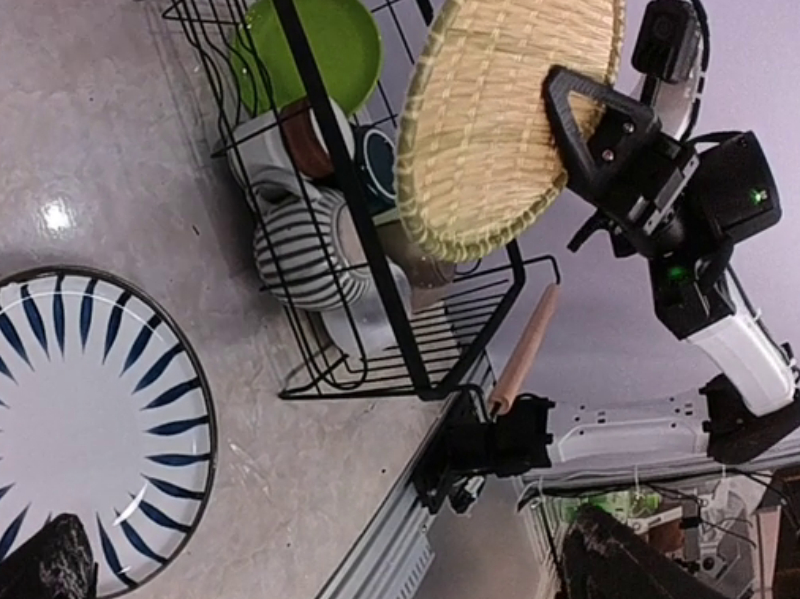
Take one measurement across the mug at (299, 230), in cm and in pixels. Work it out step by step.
True span ~ 11.8 cm
Edges: (279, 169), (326, 310)
Span in pixels = sqrt((326 - 279)**2 + (310 - 169)**2) = 149 px
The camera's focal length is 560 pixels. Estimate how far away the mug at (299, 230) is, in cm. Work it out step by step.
Depth = focal length * true span / span in pixels = 560 * 11.8 / 149 = 44.3 cm
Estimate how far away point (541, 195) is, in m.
0.300
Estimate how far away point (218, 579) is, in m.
0.385
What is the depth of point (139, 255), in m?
0.402
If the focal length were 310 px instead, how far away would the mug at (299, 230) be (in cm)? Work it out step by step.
Depth = focal length * true span / span in pixels = 310 * 11.8 / 149 = 24.6 cm
